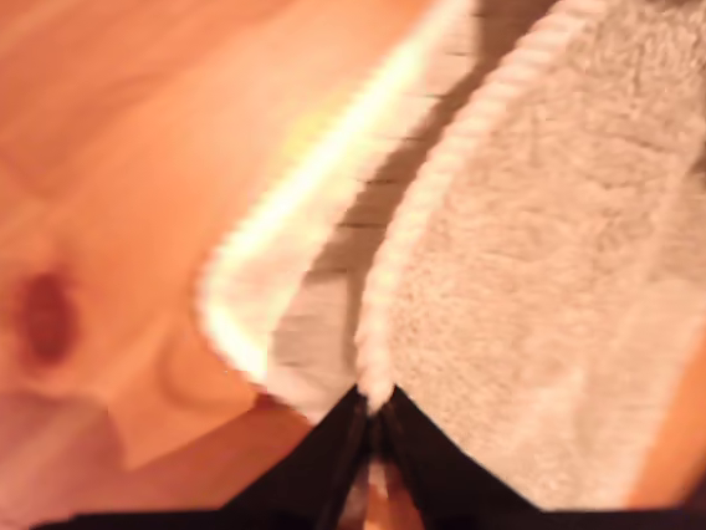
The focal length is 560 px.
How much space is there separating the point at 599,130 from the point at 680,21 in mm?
51

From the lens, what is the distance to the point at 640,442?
211mm

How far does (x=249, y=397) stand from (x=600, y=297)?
0.128 m

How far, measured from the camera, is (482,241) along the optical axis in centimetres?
18.5

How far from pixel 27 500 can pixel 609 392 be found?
0.196 m

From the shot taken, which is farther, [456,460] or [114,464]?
[114,464]

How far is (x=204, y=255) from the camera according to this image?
0.184 metres

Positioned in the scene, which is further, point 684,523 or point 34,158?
point 34,158

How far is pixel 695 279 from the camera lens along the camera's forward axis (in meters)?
0.218

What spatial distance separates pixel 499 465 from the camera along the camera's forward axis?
0.631 ft

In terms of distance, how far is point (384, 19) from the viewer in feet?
0.665

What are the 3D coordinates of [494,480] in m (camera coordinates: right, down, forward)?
(0.022, 0.033, 0.086)

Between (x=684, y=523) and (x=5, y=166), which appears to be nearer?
(x=684, y=523)

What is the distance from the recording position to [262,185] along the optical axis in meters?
0.190

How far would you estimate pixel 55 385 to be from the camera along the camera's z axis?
0.562 ft

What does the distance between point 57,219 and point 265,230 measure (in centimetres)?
6.3

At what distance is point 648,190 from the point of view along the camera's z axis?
20.5cm

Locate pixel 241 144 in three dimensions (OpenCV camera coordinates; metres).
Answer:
(-0.037, -0.040, 0.189)

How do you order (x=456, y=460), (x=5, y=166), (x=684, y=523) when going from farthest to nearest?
(x=5, y=166)
(x=456, y=460)
(x=684, y=523)

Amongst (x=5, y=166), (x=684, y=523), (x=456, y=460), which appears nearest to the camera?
(x=684, y=523)

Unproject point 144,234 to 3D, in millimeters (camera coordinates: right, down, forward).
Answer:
(-66, -10, 180)

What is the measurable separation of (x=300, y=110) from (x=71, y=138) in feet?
0.237

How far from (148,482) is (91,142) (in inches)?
4.23
